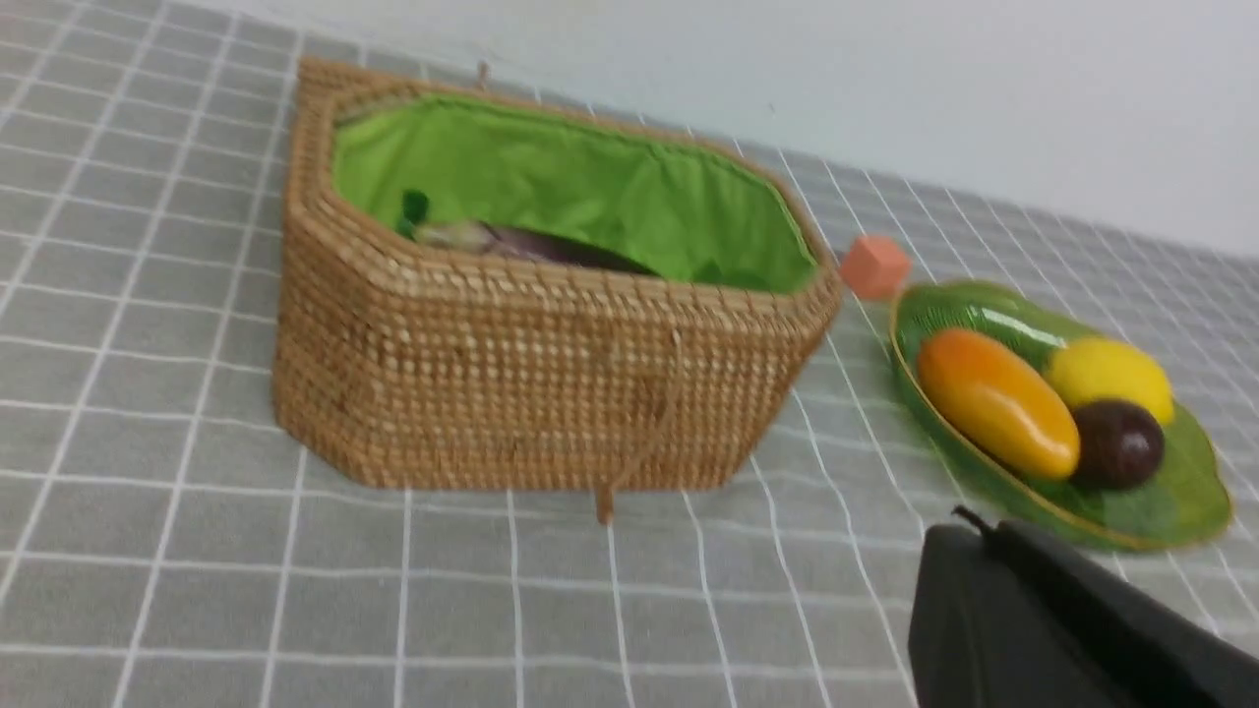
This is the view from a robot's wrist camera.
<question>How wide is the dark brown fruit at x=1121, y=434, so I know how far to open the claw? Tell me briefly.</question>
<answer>The dark brown fruit at x=1121, y=434: about 5.1 cm.</answer>
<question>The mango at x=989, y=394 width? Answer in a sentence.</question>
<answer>I'd estimate 6.2 cm.</answer>
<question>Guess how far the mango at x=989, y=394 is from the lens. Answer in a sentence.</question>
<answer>It's about 56.0 cm away.</answer>
